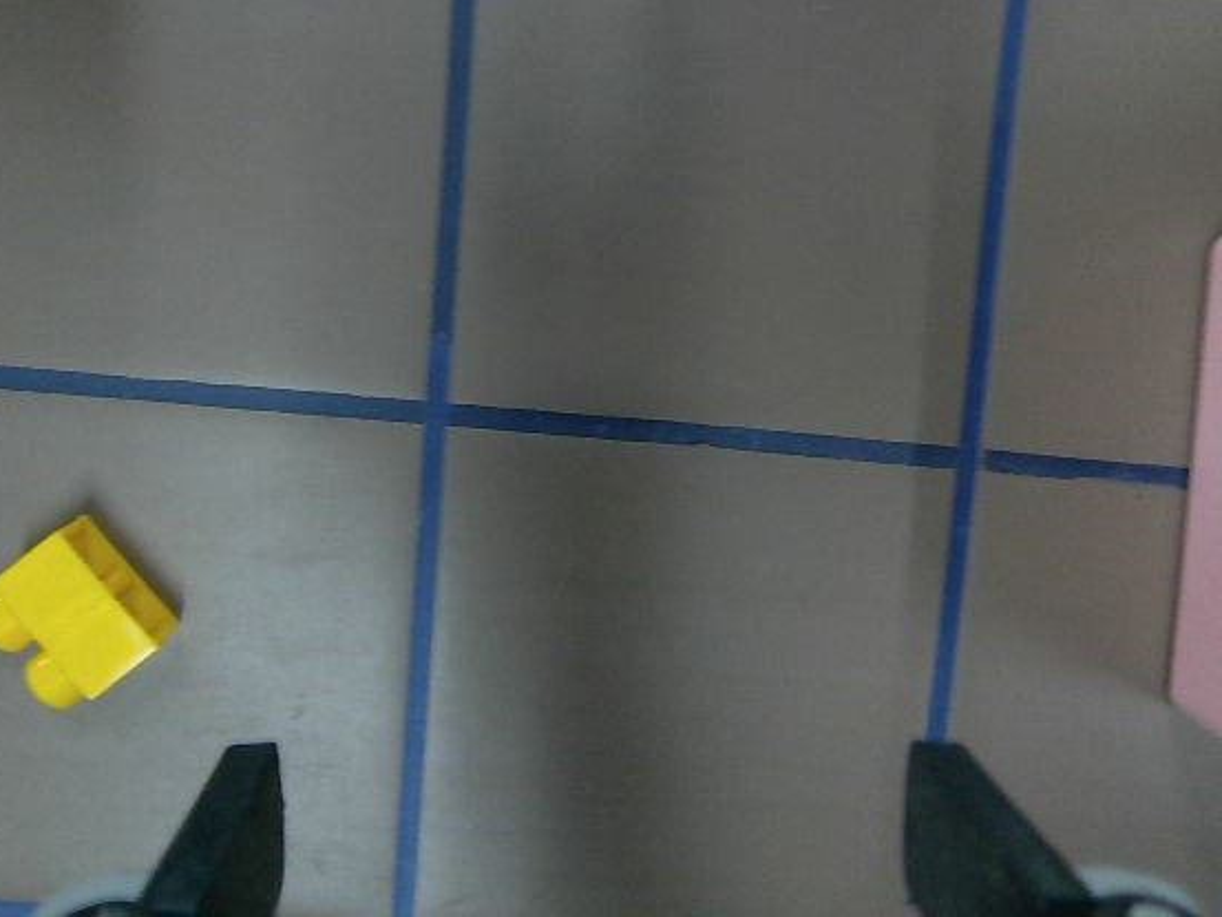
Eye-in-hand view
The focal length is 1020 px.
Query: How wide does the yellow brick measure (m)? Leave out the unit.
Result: 0.063
